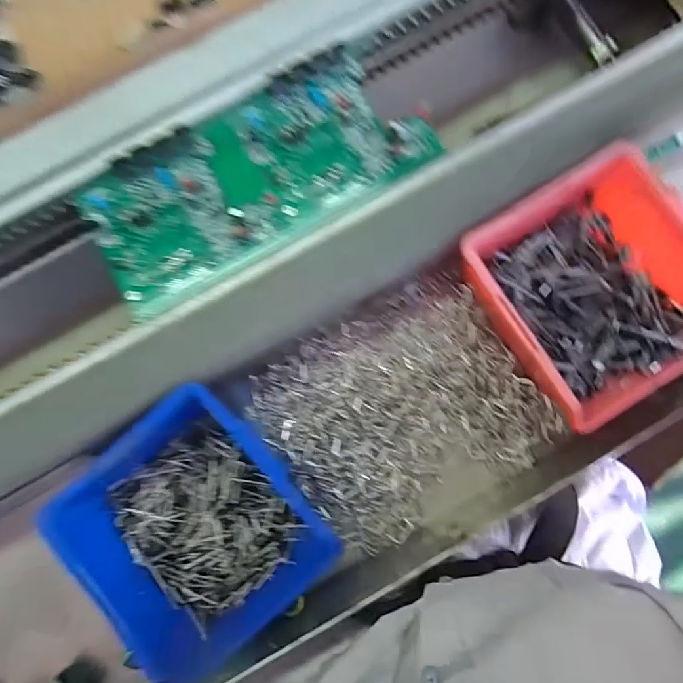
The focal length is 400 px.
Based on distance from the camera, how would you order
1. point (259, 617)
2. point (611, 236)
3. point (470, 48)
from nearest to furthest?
point (259, 617) → point (611, 236) → point (470, 48)

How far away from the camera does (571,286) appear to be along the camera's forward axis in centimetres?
25.7

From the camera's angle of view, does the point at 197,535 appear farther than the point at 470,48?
No

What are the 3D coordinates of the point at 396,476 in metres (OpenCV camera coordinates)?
(0.038, 0.092, 0.272)

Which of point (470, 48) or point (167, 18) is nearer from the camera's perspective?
point (167, 18)

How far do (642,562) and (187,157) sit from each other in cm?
48.2

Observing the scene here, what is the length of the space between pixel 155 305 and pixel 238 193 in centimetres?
8.6

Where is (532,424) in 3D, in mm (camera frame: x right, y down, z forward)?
(128, 56, 269)

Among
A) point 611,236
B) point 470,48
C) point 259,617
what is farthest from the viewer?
point 470,48

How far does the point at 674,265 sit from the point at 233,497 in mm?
301

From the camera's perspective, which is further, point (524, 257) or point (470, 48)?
point (470, 48)

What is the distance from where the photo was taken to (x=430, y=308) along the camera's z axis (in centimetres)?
28.5

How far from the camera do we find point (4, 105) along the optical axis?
10.21 inches

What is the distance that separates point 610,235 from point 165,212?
0.942 feet

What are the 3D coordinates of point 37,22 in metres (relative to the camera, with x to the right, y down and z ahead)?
(-0.200, -0.210, 0.264)

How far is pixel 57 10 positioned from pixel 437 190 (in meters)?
0.28

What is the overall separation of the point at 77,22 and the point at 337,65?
175 millimetres

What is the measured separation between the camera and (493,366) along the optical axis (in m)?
0.27

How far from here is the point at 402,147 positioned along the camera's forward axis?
252 millimetres

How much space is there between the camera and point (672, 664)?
14.5cm

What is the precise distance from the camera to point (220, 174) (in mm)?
254

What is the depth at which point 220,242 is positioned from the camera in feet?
0.81

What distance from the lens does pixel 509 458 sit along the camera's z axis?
0.892ft
